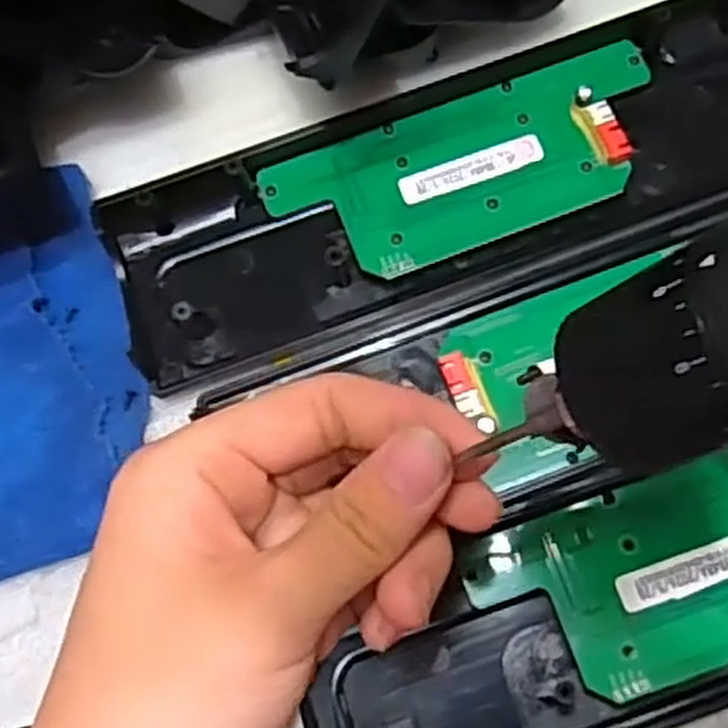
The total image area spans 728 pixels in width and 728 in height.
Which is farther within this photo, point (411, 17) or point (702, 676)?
point (411, 17)

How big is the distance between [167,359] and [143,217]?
0.171 ft

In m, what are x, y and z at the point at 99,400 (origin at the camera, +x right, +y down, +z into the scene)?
(-0.084, 0.011, 0.295)

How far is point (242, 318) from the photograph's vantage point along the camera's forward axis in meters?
0.30

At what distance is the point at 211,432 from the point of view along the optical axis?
202 mm

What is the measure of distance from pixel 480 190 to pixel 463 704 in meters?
0.16

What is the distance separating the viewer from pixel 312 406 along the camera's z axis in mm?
211

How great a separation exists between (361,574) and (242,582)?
0.03 metres

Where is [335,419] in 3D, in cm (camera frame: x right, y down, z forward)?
(-0.6, 1.3, 21.1)

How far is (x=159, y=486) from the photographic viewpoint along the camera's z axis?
0.653ft

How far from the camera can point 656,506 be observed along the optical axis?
0.26 m

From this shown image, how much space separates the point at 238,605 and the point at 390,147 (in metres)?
0.18

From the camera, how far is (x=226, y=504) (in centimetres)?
20.2

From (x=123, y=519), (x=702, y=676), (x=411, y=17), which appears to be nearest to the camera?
(x=123, y=519)

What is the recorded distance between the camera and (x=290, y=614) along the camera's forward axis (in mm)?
186

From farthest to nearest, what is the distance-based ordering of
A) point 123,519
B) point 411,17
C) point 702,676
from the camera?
1. point 411,17
2. point 702,676
3. point 123,519

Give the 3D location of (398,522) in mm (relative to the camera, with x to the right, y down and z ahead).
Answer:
(8, 34, 195)

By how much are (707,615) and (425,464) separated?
10.7 centimetres

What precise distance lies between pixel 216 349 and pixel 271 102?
9.6 centimetres

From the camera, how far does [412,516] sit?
195 millimetres

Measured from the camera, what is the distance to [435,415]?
0.670 feet

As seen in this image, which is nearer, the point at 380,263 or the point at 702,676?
the point at 702,676
